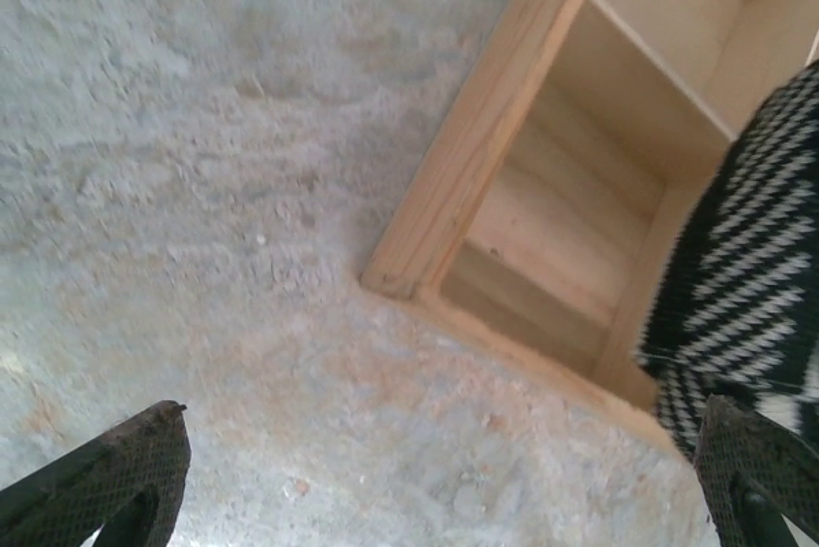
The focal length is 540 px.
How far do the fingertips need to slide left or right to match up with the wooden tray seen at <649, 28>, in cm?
right 9.6 centimetres
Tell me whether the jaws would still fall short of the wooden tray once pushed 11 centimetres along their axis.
yes
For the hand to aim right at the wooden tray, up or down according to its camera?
up
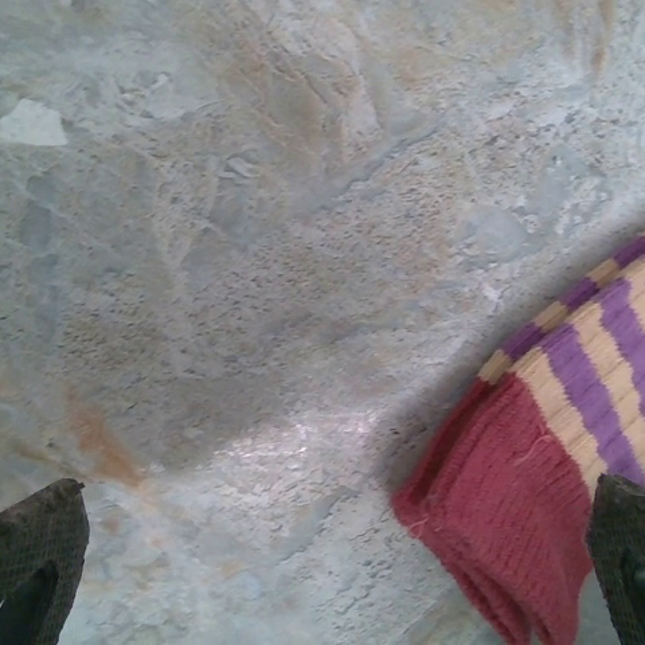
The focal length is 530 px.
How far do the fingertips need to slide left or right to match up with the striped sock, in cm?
right 8.4 centimetres
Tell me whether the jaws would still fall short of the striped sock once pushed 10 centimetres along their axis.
no
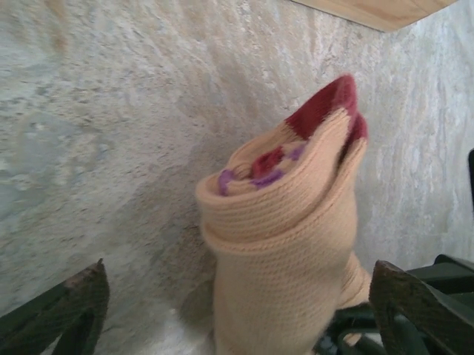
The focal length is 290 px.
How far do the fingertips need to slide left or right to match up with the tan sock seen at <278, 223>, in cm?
right 1.1 centimetres
